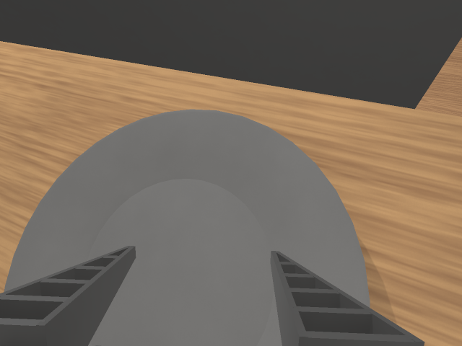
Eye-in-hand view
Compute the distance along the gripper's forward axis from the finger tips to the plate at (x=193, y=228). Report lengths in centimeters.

7

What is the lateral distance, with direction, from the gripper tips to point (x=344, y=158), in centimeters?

10 to the right

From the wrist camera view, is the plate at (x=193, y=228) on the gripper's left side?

Yes.

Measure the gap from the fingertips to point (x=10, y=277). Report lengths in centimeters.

18

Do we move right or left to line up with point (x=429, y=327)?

right

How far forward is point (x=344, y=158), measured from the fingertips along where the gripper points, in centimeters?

8

